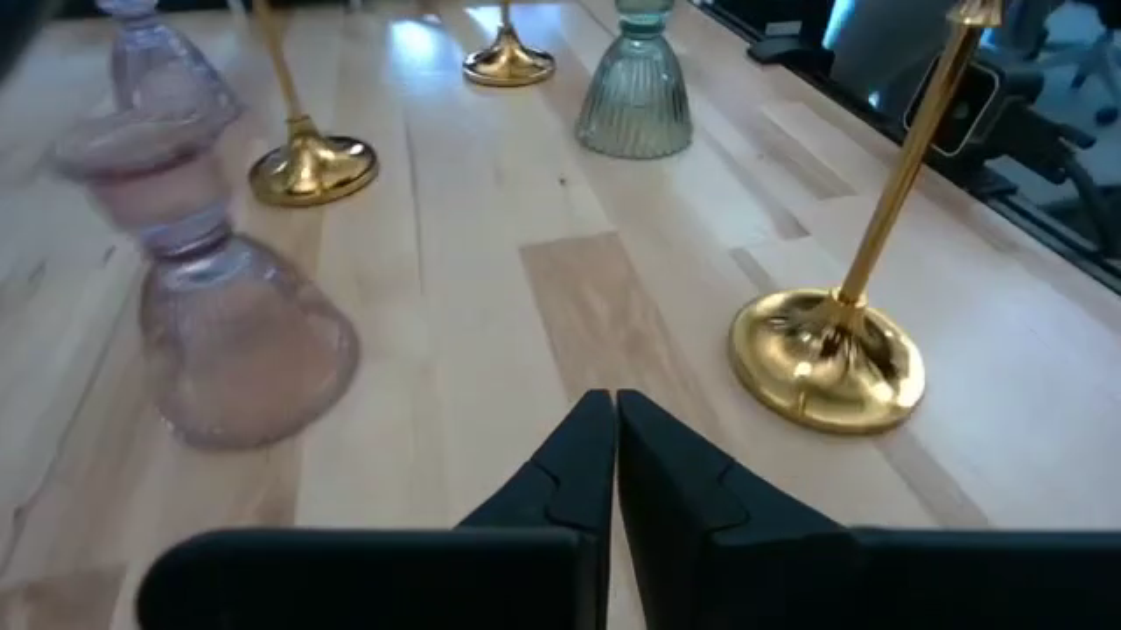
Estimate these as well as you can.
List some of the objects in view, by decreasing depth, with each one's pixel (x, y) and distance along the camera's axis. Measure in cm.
gold candlestick holder: [507, 62]; 41.5 cm
pink glass candle holder: [151, 62]; 34.2 cm
gold candlestick holder: [314, 168]; 30.2 cm
gold candlestick holder: [827, 361]; 20.0 cm
pink glass candle holder: [240, 350]; 18.9 cm

